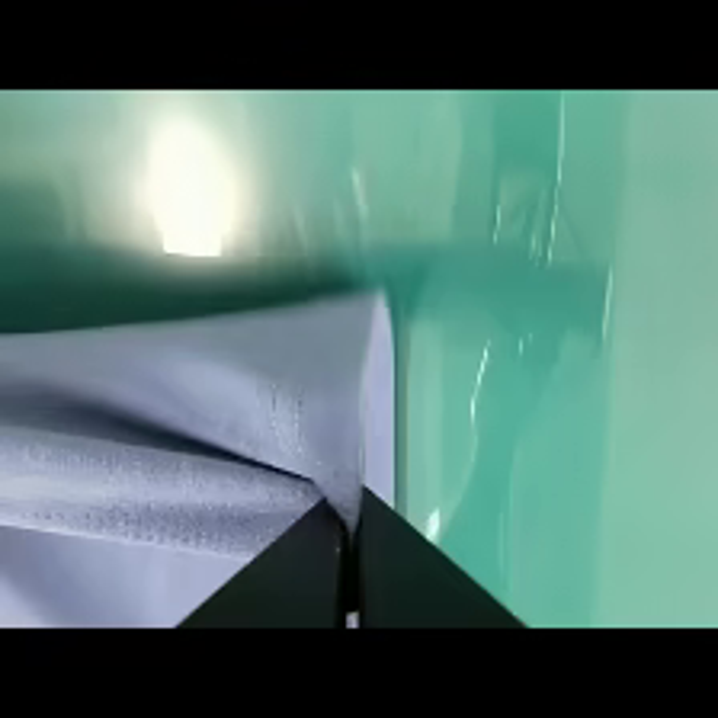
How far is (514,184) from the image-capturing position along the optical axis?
8.49 inches

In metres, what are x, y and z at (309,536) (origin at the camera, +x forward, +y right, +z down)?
(0.138, 0.000, 0.026)

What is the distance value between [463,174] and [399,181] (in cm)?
1.9

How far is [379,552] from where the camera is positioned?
130 millimetres

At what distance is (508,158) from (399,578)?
143 mm

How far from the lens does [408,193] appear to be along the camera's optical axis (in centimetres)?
22.0

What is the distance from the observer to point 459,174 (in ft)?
0.71

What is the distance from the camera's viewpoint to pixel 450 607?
109 mm

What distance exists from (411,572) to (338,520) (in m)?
0.03

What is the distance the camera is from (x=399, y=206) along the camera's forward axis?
22.1 cm

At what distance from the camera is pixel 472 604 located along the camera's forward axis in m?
0.11

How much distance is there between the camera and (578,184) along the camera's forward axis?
21.4 cm

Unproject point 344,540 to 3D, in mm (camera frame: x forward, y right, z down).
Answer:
(136, 6, 26)

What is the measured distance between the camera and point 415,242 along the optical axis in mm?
224

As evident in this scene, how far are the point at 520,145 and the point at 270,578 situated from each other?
15.4 centimetres

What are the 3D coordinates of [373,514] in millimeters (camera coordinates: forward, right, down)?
(148, 12, 23)
